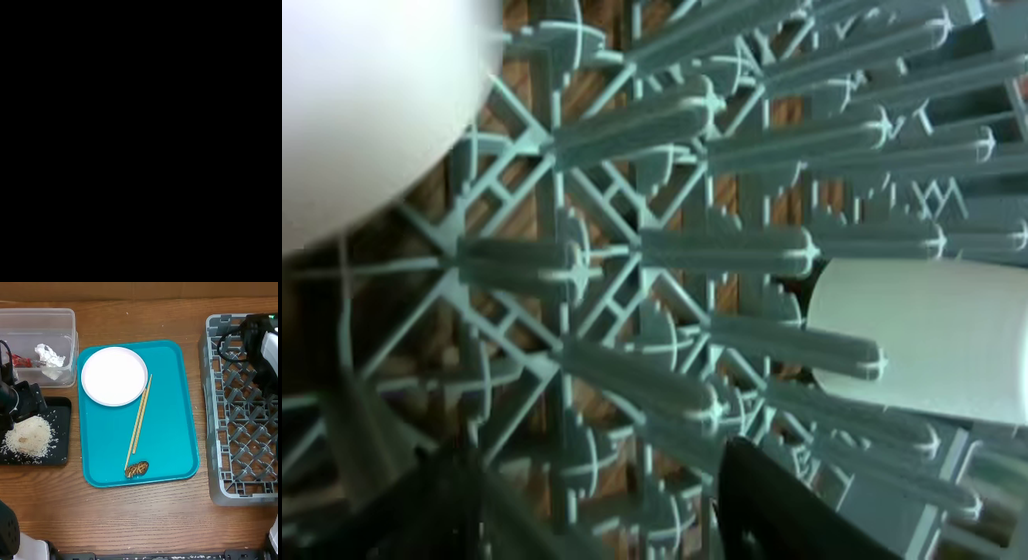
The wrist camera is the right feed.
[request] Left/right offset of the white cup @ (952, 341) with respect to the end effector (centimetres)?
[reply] right: 13.3 centimetres
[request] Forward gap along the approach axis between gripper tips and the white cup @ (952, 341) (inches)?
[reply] 3.6 inches
